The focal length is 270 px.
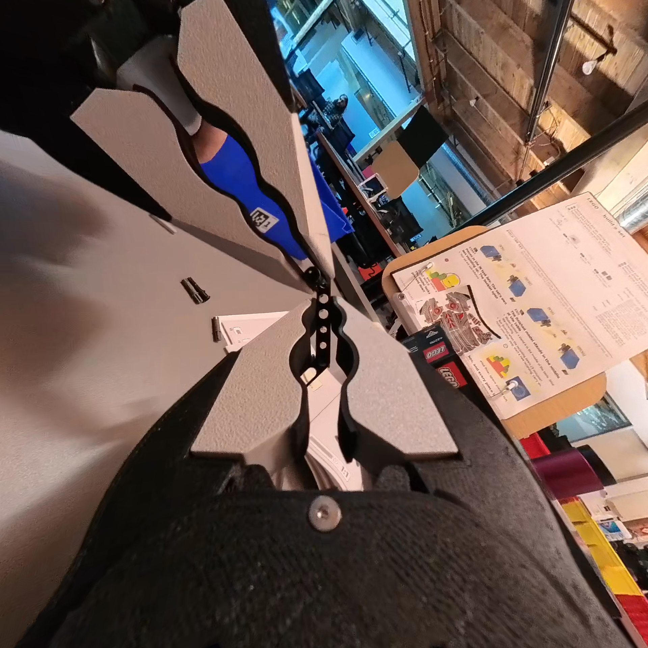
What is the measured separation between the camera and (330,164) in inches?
83.32

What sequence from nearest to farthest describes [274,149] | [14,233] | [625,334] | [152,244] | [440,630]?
[440,630]
[274,149]
[14,233]
[152,244]
[625,334]

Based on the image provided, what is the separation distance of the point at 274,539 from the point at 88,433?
5.39 inches

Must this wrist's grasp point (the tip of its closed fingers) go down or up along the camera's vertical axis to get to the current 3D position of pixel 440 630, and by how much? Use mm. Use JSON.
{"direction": "down", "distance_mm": 57}

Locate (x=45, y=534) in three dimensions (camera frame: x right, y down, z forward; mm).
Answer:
(-108, 82, 106)

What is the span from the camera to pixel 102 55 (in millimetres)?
90

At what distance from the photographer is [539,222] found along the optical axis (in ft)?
1.639

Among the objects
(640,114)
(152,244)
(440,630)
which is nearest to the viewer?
(440,630)

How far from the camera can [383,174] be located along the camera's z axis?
1918mm

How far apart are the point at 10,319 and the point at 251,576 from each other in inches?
6.73

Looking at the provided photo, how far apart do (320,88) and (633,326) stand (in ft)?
13.888

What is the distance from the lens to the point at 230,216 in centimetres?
10.6

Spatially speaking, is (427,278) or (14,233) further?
(427,278)

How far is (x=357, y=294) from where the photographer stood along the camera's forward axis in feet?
2.142

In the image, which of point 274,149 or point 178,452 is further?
point 274,149

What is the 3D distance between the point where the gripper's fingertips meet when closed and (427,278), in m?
0.378

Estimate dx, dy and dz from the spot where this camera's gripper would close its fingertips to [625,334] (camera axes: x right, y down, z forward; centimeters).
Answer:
(47.7, 3.1, 27.8)

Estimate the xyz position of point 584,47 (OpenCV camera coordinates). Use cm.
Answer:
(293.7, -311.2, 306.3)

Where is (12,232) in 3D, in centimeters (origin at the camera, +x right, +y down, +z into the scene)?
(-17.3, -5.1, 15.1)

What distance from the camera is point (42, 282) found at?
149 millimetres

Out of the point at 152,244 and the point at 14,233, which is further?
the point at 152,244

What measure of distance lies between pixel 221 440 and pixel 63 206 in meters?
0.218

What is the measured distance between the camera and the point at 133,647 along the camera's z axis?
3.6cm

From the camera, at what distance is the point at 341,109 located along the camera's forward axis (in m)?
4.245

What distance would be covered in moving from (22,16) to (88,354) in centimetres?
13.4

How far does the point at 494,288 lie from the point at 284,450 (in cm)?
50.4

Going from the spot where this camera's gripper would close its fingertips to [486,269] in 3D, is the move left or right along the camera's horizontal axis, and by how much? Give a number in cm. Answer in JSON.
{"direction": "right", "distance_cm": 28.3}
